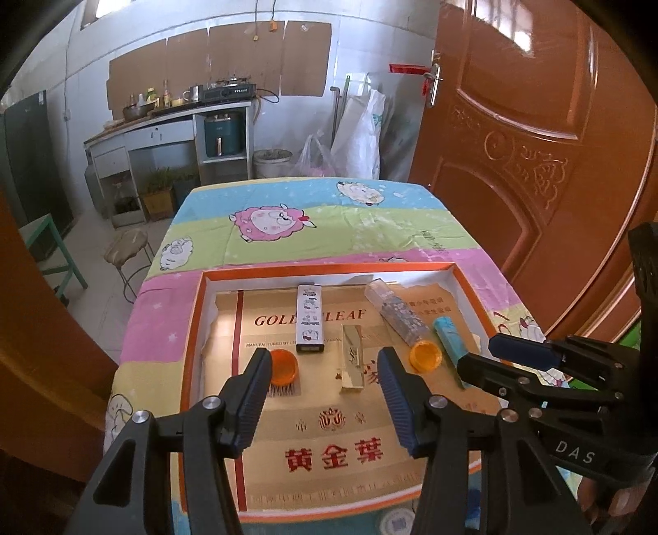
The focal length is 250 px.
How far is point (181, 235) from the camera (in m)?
0.34
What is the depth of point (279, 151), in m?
1.66
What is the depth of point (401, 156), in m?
1.34
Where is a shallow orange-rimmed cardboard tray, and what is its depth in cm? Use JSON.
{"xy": [193, 329], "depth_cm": 20.1}
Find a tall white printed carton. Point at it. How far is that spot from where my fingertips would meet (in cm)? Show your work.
Where the fingertips would meet: at (326, 353), depth: about 13.1 cm
Tall white printed carton: at (311, 319), depth: about 23.4 cm
Ahead = object depth - fingertip depth = 23.4 - 13.1 = 10.3 cm
Right of the fingertips: about -1.4 cm
Down from the fingertips: about -0.5 cm
Total distance = sqrt(ahead^2 + right^2 + down^2) = sqrt(10.3^2 + (-1.4)^2 + (-0.5)^2) = 10.4 cm
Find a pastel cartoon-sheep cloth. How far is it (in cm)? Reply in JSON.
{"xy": [329, 222], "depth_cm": 38.2}
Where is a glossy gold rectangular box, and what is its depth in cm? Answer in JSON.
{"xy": [353, 358], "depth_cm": 20.2}
